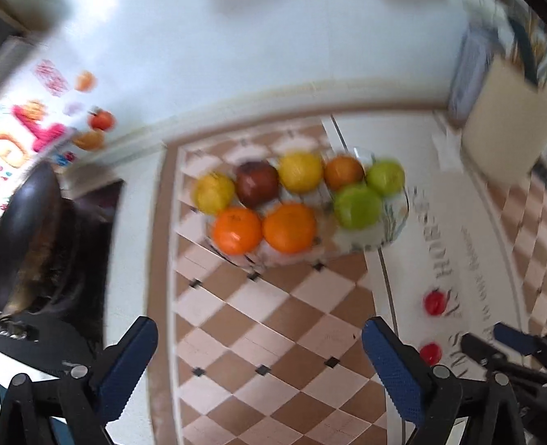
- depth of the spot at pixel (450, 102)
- 391 mm
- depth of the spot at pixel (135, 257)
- 356 mm
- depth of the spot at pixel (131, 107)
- 382 mm
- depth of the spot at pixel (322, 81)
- 405 mm
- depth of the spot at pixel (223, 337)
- 285 mm
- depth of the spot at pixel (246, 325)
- 288 mm
